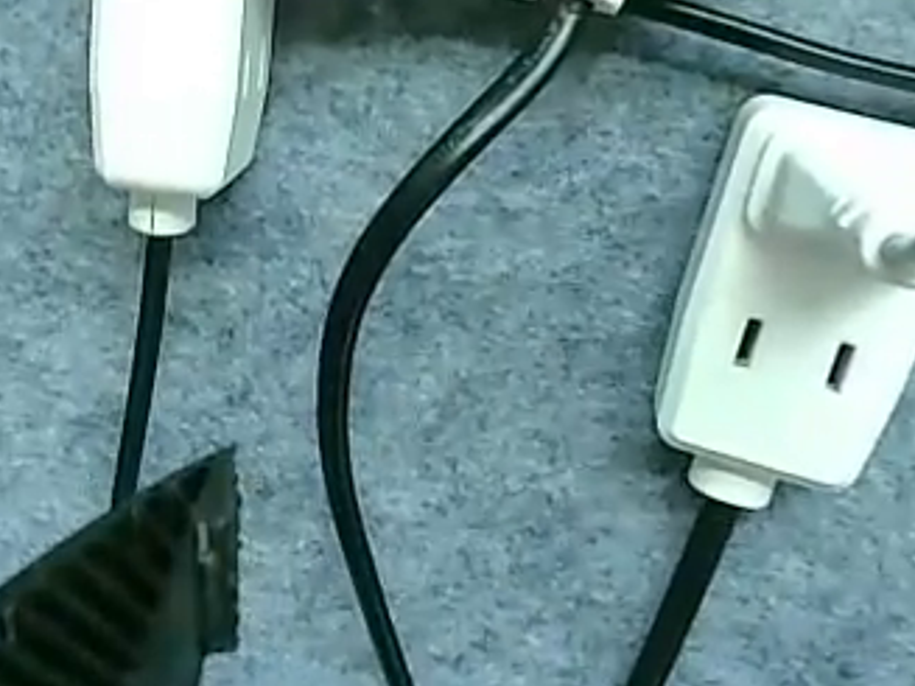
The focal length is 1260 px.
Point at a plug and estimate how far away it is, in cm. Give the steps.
Location: (793, 345)
Endpoints: (744, 505), (865, 117)
Apparent size = √((865 - 744)² + (505 - 117)²) = 406 px
Actual size ≈ 5.4 cm
Distance from the camera = focal length × actual size / apparent size = 1260 × 5.4 / 406 = 16.8 cm
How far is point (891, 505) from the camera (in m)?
0.184
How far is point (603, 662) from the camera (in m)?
0.200
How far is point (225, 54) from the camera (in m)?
0.163
